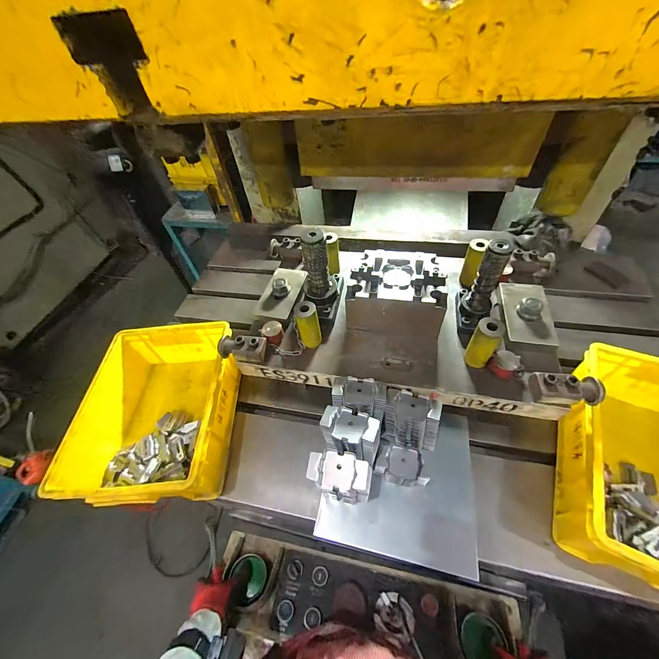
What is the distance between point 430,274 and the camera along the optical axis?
553 mm

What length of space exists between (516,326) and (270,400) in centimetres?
52.4

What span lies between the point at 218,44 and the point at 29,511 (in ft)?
7.538

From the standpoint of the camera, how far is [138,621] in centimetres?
130.5

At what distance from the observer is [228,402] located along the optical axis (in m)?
0.661

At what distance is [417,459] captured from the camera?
529 millimetres

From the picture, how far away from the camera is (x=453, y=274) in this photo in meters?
0.684

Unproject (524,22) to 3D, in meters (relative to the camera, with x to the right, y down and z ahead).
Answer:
(0.069, -0.108, 0.107)

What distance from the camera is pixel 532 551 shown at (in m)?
0.492

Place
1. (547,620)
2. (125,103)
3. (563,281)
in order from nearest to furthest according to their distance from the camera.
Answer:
1. (125,103)
2. (563,281)
3. (547,620)

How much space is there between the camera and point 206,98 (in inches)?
5.85

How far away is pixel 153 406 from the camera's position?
70.0cm

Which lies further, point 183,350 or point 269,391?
point 183,350

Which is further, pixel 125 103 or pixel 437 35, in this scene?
pixel 125 103

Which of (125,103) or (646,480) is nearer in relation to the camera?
(125,103)

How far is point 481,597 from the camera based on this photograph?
56.8 cm

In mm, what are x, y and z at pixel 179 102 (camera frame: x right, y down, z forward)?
(-75, -113, 151)

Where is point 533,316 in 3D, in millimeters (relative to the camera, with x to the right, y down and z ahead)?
(377, -23, 559)

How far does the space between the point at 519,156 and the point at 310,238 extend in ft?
1.070

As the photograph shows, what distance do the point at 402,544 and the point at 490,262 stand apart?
49.2 centimetres

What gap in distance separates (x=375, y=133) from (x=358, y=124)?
0.77 inches

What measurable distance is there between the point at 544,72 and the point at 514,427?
668 millimetres

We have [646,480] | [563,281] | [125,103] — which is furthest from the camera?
[563,281]
